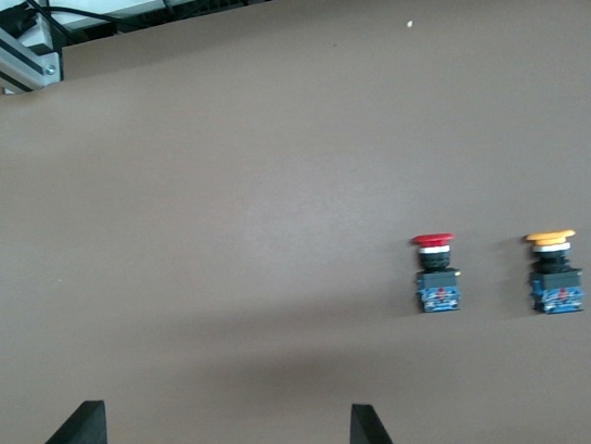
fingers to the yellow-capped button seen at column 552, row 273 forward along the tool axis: 25 cm.
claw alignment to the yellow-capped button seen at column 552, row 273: 30 cm right, then 2 cm up.
